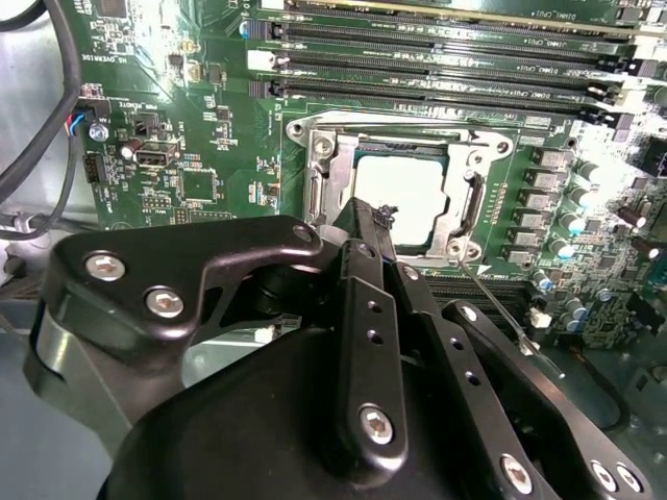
Question: What's the camera's distance to the point at [101, 413]? No need to be exact.
Answer: approx. 7 cm

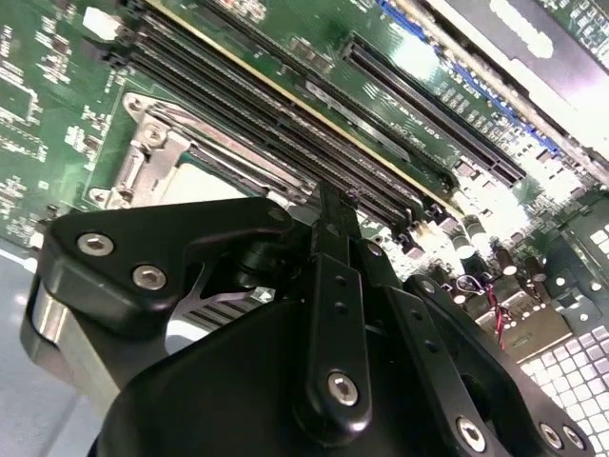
Question: What's the camera's distance to the point at [42, 364]? No need to be exact.
Answer: approx. 8 cm

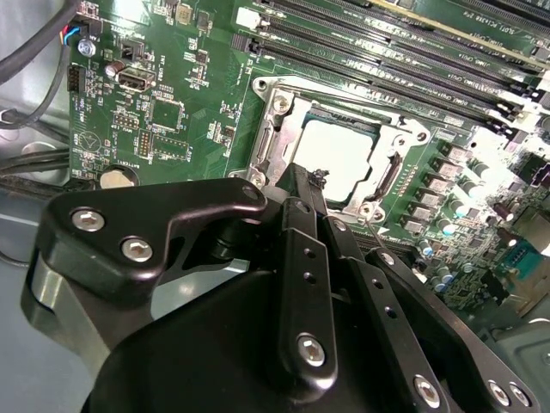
Question: What's the camera's distance to the point at [434, 95]? No need to be exact.
Answer: approx. 18 cm

